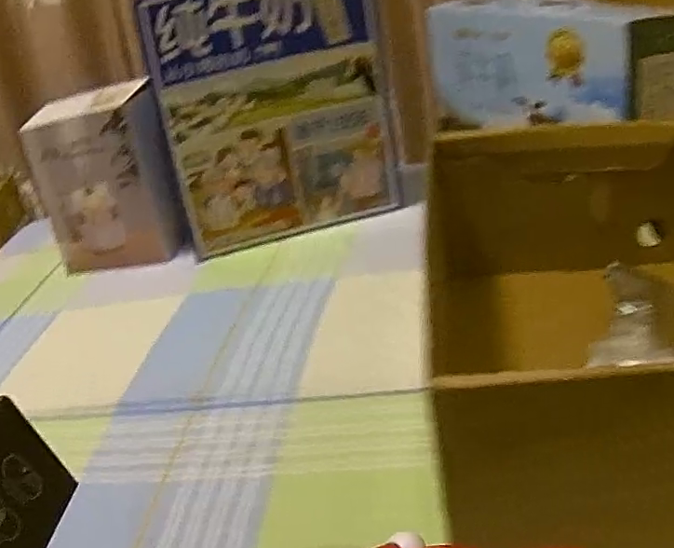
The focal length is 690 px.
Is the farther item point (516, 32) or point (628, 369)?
point (516, 32)

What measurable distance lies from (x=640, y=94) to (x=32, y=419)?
1.956 feet

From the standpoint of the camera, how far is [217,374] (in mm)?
534

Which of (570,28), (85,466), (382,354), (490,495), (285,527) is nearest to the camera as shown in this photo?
(490,495)

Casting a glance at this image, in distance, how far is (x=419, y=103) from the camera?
1592 millimetres

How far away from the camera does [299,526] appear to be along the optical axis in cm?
37.5

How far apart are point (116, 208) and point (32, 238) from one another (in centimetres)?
27.8

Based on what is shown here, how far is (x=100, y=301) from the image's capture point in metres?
0.70

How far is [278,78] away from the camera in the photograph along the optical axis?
66.7cm

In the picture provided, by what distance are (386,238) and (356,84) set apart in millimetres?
159

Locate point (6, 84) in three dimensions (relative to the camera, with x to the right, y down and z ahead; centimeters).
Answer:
(-92.0, -56.2, 175.1)

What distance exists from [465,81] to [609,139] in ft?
0.87

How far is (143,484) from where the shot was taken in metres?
0.43

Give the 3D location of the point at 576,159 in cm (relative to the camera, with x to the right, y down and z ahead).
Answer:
(18.7, -9.6, 53.1)

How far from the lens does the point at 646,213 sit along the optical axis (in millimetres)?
543

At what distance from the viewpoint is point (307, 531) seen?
1.220ft

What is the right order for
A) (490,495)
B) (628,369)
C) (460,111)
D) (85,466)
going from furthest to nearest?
(460,111)
(85,466)
(490,495)
(628,369)

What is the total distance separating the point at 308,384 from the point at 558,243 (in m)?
0.24

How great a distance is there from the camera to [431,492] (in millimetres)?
381

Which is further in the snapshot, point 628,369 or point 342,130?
point 342,130

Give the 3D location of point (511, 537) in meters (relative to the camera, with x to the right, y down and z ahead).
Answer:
(0.075, 0.112, 0.278)

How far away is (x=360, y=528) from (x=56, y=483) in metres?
0.20
